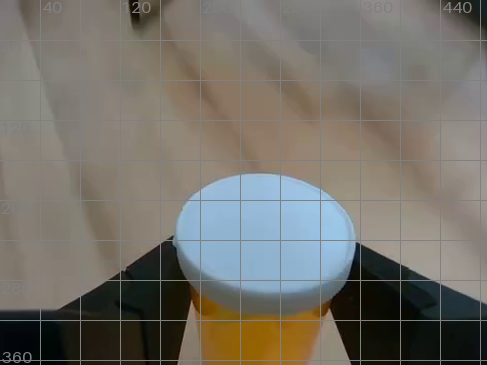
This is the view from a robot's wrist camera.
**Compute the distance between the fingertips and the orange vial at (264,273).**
3 cm

